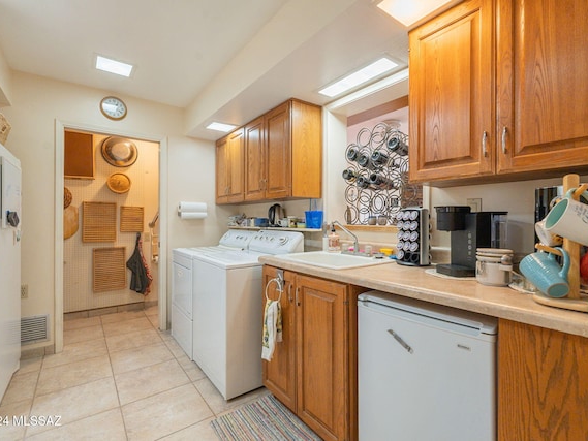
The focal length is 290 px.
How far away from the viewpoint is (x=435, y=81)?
54.8 inches

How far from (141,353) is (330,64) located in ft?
9.48

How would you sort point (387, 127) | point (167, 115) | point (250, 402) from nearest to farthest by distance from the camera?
point (250, 402) → point (387, 127) → point (167, 115)

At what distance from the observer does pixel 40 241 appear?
2.72m

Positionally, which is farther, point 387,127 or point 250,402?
point 387,127

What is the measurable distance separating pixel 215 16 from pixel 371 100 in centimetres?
123

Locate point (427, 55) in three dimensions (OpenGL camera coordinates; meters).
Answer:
(0.67, 0.83, -1.42)

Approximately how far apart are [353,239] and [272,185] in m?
0.87

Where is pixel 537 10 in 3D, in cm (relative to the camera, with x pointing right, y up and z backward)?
(91, 78, -105)

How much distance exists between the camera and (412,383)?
109 cm

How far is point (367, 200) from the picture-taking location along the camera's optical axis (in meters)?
2.56

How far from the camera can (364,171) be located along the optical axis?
2.42m

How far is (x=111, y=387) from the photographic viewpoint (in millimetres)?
2129

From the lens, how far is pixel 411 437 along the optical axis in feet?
3.61

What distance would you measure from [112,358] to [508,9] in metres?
3.53

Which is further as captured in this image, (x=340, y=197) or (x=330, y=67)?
(x=340, y=197)

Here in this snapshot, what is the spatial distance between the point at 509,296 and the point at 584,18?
98cm

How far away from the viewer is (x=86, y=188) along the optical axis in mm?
3781

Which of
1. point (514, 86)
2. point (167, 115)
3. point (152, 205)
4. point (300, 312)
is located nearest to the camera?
point (514, 86)

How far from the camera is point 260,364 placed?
2070mm

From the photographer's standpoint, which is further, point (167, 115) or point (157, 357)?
point (167, 115)

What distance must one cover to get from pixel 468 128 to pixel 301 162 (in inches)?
52.5

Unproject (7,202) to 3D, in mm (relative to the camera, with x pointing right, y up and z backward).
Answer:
(-1909, 117, -1975)
